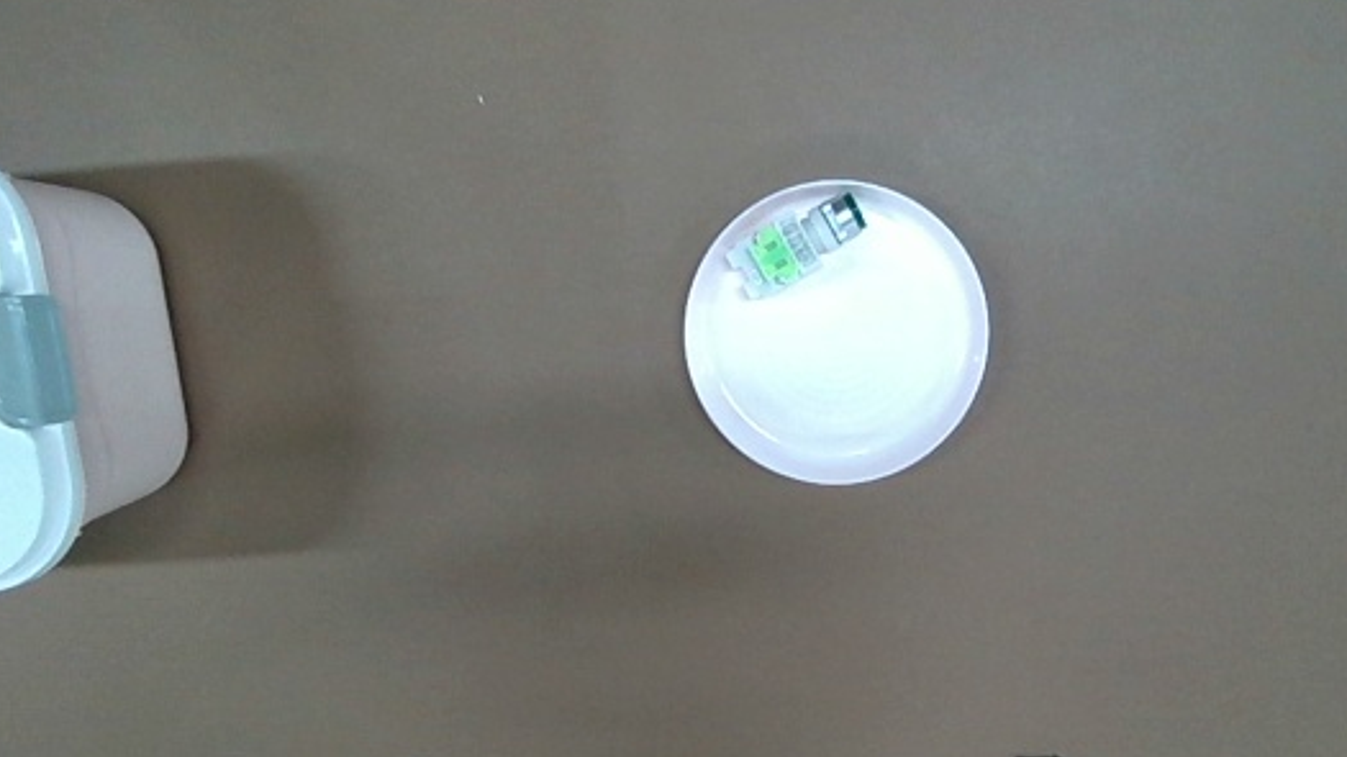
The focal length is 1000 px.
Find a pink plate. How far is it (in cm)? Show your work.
Pixel: (845, 375)
Edges: (683, 332), (989, 332)
Apparent span = 989 - 683 = 306 px
Real span ≈ 18.7 cm
Distance = focal length * real span / apparent span = 1000 * 18.7 / 306 = 61.1 cm
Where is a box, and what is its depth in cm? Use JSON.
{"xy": [26, 375], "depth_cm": 48.8}
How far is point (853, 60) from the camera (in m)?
0.60
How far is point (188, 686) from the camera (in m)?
0.69
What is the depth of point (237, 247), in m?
0.63
